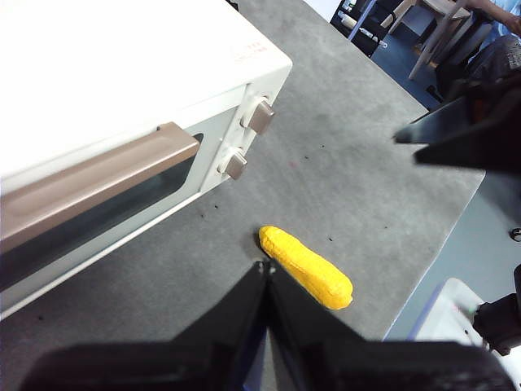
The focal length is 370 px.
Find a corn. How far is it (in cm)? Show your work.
Position in the image: (304, 266)
Edges: (264, 226), (349, 304)
Span in pixels = sqrt((349 - 264)^2 + (304 - 226)^2) = 115 px
Physical span ≈ 13.4 cm
Depth = focal length * physical span / span in pixels = 370 * 13.4 / 115 = 43.1 cm
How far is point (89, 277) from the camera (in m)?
0.360
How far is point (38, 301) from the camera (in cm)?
33.1
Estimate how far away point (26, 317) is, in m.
0.321
